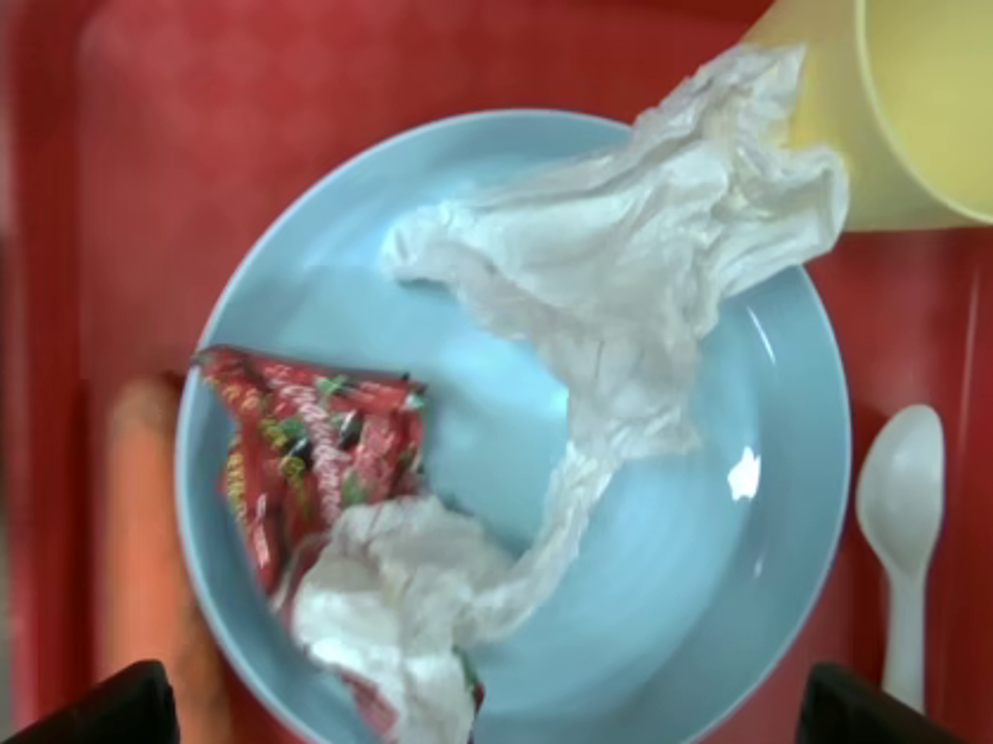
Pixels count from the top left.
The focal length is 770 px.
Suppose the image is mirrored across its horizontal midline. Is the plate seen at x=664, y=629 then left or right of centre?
Right
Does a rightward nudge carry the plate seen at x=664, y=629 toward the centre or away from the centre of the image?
Away from the centre
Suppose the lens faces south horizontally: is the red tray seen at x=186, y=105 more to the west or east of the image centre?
East
